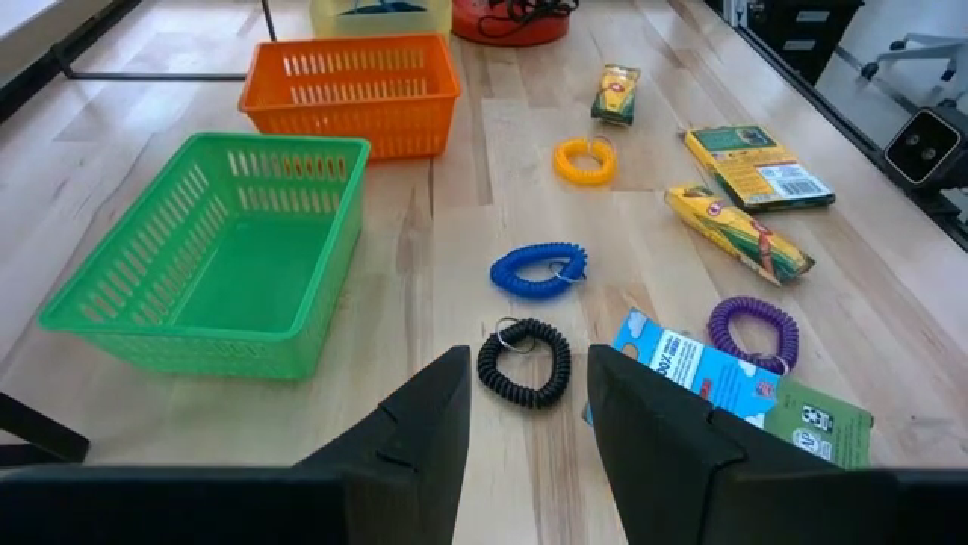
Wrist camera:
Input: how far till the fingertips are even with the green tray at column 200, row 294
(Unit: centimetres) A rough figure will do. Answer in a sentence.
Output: Along the tool axis, the green tray at column 200, row 294 sits beyond the tool tip by 17 cm.
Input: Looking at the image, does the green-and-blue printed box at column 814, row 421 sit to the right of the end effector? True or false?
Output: true
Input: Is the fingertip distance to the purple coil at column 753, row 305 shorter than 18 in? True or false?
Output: true
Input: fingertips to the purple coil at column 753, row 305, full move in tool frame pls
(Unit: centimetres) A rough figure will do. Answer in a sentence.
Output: The fingertips will meet the purple coil at column 753, row 305 after a gripper-frame move of 15 cm right, 6 cm down and 17 cm forward.
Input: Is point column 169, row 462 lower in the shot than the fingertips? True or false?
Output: True.
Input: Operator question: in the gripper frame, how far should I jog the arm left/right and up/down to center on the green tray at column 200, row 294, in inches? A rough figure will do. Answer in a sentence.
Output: To center the green tray at column 200, row 294 on the tool axis, the gripper moves 7 in left and 2 in down.
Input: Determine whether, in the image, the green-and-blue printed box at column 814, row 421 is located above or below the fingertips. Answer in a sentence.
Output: The green-and-blue printed box at column 814, row 421 appears below the fingertips in the image.
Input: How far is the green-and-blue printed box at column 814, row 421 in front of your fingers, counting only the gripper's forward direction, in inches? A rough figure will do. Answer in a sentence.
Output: The remaining forward travel before the fingers are even with the green-and-blue printed box at column 814, row 421 is 3 in.
